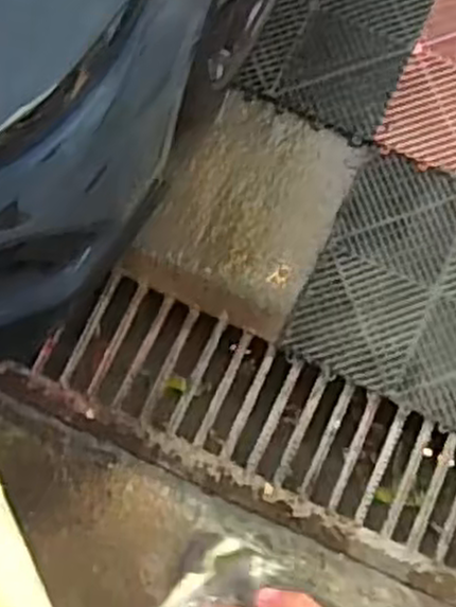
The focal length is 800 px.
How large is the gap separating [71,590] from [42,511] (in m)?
0.129

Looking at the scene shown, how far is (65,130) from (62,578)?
0.795 m

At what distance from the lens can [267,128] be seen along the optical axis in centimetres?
143.3

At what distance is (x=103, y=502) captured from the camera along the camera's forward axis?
1300 mm

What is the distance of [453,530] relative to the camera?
1343 mm

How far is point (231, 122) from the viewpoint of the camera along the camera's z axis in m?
1.427

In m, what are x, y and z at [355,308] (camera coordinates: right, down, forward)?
(0.217, 0.008, 1.378)

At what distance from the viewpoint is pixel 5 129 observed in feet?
2.207

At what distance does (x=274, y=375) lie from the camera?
1.363 m

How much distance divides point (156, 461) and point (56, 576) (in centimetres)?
23.4

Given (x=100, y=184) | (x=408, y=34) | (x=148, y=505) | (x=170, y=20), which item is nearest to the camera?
(x=170, y=20)

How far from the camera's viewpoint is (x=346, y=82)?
57.48 inches

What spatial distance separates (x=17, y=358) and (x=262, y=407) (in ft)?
1.389

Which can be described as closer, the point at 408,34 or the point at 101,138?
the point at 101,138

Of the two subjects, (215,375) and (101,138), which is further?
(215,375)

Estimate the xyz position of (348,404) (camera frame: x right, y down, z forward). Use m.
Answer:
(0.201, 0.169, 1.366)

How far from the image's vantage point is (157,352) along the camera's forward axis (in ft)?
4.511

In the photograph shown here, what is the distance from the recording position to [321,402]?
1.366m

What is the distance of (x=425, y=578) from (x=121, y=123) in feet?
2.984

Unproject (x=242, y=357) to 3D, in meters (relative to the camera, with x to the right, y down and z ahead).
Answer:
(0.023, 0.091, 1.366)

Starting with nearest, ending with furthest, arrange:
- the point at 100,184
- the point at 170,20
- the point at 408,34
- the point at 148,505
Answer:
the point at 170,20, the point at 100,184, the point at 148,505, the point at 408,34

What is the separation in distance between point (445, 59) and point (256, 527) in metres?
0.901

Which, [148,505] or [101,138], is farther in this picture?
[148,505]
